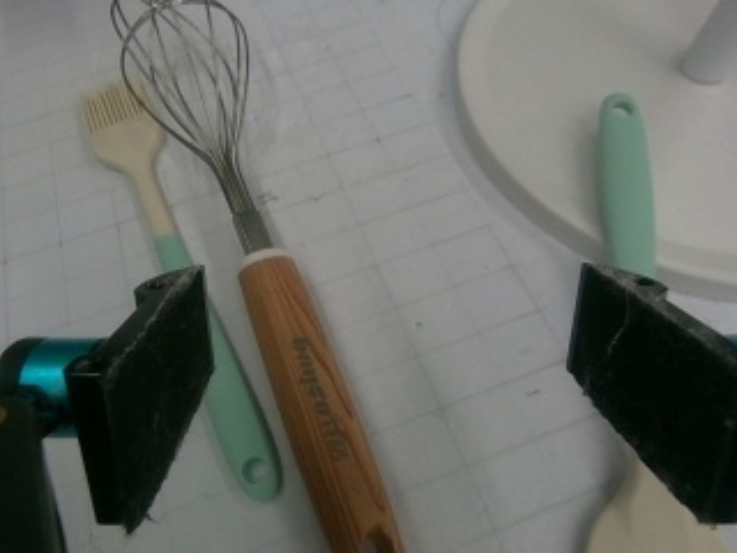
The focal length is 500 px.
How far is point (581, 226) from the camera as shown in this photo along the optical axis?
0.188 meters

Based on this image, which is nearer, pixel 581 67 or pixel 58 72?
pixel 581 67

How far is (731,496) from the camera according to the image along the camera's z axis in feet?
0.231

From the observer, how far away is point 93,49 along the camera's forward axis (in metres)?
0.257

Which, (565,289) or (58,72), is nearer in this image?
(565,289)

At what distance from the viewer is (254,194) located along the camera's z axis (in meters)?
0.211

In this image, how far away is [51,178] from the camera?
218 millimetres

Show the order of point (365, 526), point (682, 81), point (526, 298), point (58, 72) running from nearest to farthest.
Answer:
point (365, 526)
point (526, 298)
point (682, 81)
point (58, 72)

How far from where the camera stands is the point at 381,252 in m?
0.197

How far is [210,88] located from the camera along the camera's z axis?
0.241 meters

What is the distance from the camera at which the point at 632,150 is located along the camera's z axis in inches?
7.38

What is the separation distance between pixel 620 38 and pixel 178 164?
0.209 m

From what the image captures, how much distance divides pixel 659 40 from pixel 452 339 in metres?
0.172

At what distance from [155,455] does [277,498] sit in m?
0.094

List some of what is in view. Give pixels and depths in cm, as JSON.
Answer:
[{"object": "mint-handled spatula", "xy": [625, 194], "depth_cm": 18.2}, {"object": "wooden handle", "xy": [312, 381], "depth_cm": 15.3}]

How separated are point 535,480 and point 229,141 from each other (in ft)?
0.596

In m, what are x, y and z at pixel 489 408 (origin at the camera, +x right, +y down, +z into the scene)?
(0.040, 0.044, 0.169)

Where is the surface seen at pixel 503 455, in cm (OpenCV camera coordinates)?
(4.3, 5.7, 16.2)
